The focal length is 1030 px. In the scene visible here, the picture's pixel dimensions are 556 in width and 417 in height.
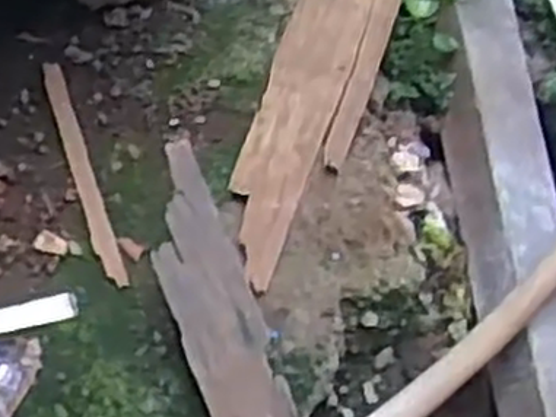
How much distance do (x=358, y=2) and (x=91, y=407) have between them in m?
0.300

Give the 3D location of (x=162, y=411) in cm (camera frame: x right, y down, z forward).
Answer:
(-6.4, 11.2, 57.6)

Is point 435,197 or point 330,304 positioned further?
point 435,197

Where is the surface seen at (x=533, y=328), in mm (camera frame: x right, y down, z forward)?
(152, 71, 628)

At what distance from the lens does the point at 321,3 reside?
0.657 metres

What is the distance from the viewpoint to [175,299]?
0.562m

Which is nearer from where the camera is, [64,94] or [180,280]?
[180,280]

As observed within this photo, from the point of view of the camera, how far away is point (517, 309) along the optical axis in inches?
24.12

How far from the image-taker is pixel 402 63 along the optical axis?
695mm

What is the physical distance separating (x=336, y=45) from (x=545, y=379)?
235mm

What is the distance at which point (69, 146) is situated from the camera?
0.629 metres

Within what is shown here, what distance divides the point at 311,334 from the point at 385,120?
170 millimetres

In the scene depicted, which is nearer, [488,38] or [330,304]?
[330,304]

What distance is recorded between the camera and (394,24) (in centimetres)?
67.1

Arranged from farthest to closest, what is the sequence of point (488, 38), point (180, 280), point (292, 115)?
1. point (488, 38)
2. point (292, 115)
3. point (180, 280)

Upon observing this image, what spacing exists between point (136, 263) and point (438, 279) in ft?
0.620

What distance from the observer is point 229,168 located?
0.622 metres

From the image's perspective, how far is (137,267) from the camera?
1.968 ft

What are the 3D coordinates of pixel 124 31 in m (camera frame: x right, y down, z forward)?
(-0.098, -0.114, 0.655)

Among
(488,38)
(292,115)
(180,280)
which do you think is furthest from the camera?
(488,38)

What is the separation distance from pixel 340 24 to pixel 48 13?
188 millimetres

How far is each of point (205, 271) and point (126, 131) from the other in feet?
0.382

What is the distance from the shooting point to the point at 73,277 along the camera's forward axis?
598 mm
